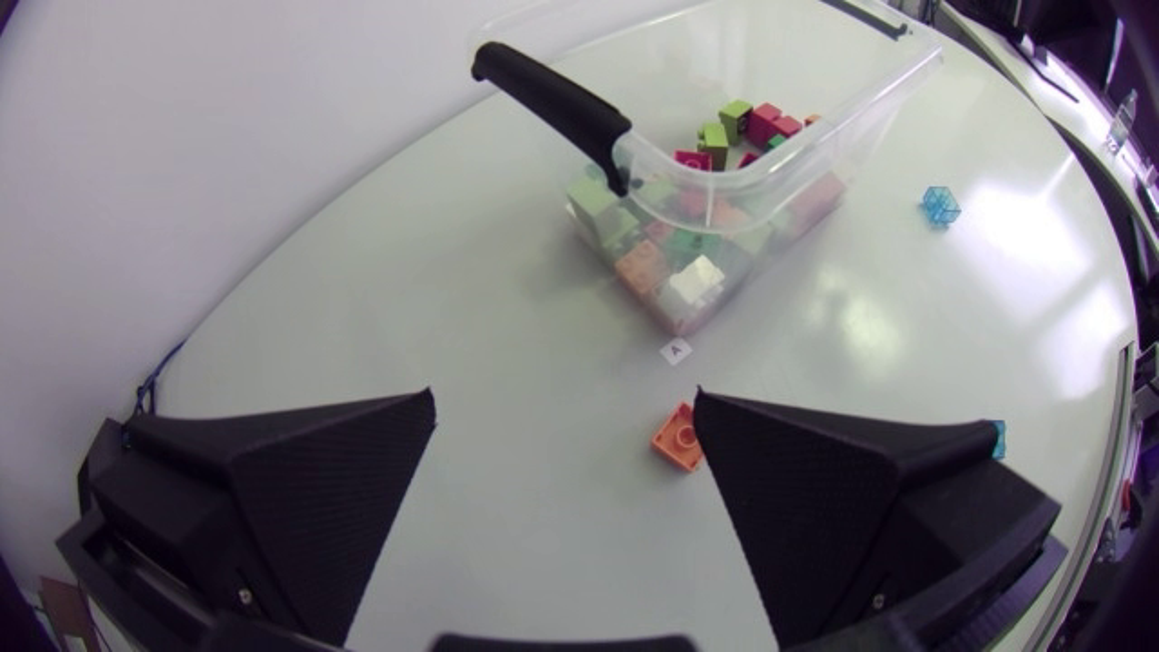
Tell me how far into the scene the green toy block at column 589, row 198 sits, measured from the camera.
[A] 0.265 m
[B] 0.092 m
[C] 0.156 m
[A]

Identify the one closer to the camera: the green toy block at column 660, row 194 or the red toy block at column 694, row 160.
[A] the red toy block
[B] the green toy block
[B]

